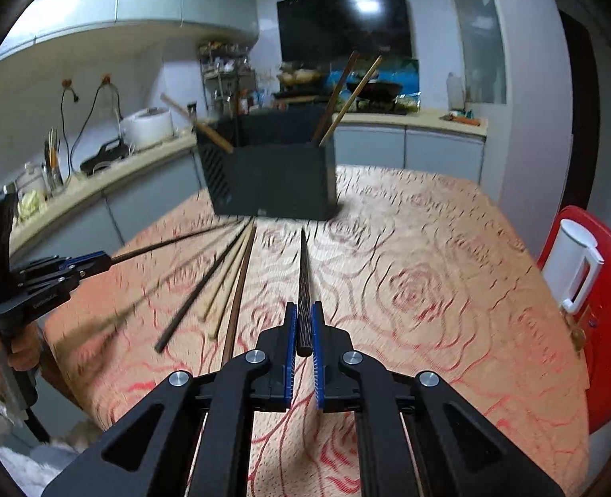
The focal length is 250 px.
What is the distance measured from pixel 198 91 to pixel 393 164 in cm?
125.2

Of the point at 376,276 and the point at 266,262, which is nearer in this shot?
the point at 376,276

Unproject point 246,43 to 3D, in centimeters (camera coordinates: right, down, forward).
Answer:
(-43.1, -151.3, 129.6)

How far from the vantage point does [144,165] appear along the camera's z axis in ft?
2.220

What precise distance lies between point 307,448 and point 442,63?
5.861 ft

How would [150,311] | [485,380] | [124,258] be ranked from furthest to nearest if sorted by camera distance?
[124,258] → [150,311] → [485,380]

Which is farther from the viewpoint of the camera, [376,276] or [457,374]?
[376,276]

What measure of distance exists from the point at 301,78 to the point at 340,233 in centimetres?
122.0

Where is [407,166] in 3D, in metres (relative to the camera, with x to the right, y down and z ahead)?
(0.476, -0.380, 1.028)

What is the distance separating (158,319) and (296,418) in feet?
0.570

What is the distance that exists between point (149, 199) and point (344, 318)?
83.0 cm

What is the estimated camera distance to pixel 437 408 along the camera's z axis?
4.8 centimetres

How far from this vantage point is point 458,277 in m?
0.230

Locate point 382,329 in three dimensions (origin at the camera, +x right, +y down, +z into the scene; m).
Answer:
(0.065, 0.068, 0.192)

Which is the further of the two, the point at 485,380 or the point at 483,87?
the point at 483,87

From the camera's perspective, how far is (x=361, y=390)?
6.0 centimetres

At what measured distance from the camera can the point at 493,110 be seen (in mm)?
663

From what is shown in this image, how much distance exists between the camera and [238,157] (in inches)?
13.05

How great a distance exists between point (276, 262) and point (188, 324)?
12.2 centimetres

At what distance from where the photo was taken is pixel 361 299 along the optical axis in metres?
0.223

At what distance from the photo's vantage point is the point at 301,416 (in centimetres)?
13.6

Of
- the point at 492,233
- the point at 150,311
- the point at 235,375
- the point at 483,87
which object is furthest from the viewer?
the point at 483,87

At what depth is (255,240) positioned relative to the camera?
1.086 ft
